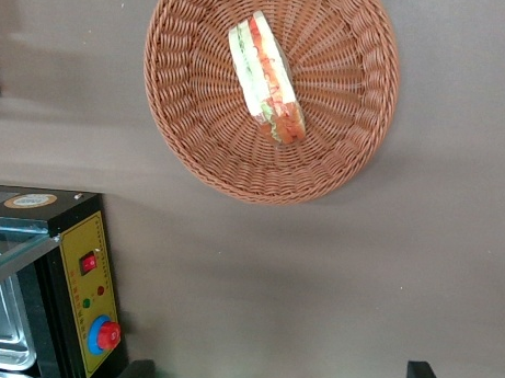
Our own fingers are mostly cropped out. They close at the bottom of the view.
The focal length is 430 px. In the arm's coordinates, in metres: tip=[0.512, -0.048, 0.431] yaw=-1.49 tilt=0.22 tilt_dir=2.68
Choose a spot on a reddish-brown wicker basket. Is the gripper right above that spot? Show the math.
Reddish-brown wicker basket: at (326, 16)
Spot straight below the gripper: (340, 165)
Offset right in the picture ≈ -0.019 m
Offset up in the picture ≈ 0.168 m
Picture right, in the arm's axes = (cos(yaw), sin(yaw)) = (cos(-1.49), sin(-1.49)) = (0.081, -0.997)
Picture up, in the arm's axes = (-sin(yaw), cos(yaw)) = (0.997, 0.081)
Move = offset right × picture right + offset up × picture up = -0.019 × (0.081, -0.997) + 0.168 × (0.997, 0.081) = (0.166, 0.033) m
Goal = tip + move = (0.512, -0.048) + (0.166, 0.033) = (0.678, -0.015) m
Distance to move = √(0.166² + 0.033²) = 0.169 m
Lined up (within 0.02 m)? 0.169 ≥ 0.02, so no
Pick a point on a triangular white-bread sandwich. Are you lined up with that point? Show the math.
Triangular white-bread sandwich: at (255, 50)
Spot straight below the gripper: (340, 165)
Offset right in the picture ≈ -0.092 m
Offset up in the picture ≈ 0.130 m
Picture right, in the arm's axes = (cos(yaw), sin(yaw)) = (cos(-1.49), sin(-1.49)) = (0.081, -0.997)
Picture up, in the arm's axes = (-sin(yaw), cos(yaw)) = (0.997, 0.081)
Move = offset right × picture right + offset up × picture up = -0.092 × (0.081, -0.997) + 0.130 × (0.997, 0.081) = (0.122, 0.102) m
Goal = tip + move = (0.512, -0.048) + (0.122, 0.102) = (0.634, 0.054) m
Distance to move = √(0.122² + 0.102²) = 0.159 m
Lined up (within 0.02 m)? 0.159 ≥ 0.02, so no
